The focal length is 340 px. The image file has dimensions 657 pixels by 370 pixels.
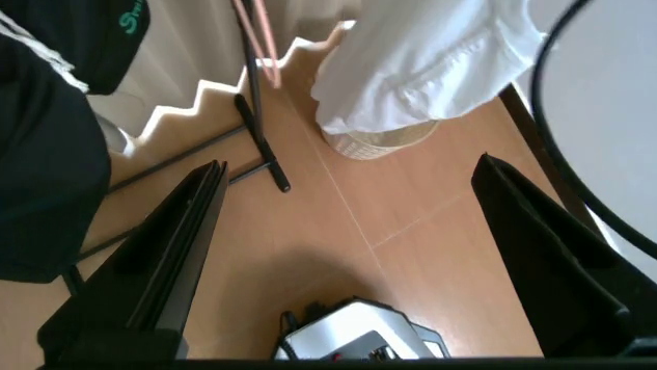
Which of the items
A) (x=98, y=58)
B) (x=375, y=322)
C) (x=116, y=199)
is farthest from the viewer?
(x=116, y=199)

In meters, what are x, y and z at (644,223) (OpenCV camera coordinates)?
(1.127, 0.140, 1.223)

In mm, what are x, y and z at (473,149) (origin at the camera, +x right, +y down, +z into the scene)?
(605, -150, 1430)

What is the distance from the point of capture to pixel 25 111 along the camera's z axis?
17.09 inches

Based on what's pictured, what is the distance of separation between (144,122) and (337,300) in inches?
36.80

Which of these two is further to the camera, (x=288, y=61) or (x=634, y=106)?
(x=288, y=61)

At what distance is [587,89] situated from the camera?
46.00 inches

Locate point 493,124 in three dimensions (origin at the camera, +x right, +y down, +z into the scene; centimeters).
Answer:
(70.6, -26.1, 146.7)

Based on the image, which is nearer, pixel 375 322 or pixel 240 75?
pixel 375 322

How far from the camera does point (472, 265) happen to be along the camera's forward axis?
1.329 m

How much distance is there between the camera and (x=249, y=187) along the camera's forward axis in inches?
49.30

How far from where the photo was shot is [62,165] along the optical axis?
505 mm

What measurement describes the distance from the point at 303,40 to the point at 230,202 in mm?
685

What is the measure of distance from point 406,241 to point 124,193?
1.033 metres

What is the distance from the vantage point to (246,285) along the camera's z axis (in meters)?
1.188

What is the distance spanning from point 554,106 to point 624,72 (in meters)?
0.267

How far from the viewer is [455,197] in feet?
4.515

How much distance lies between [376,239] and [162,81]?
0.894 meters

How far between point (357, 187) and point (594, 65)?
0.881m

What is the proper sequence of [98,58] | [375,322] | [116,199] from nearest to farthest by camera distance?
[98,58] → [375,322] → [116,199]

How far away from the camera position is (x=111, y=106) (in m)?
0.961

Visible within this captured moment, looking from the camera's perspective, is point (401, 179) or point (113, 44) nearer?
point (113, 44)

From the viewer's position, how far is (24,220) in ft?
1.474
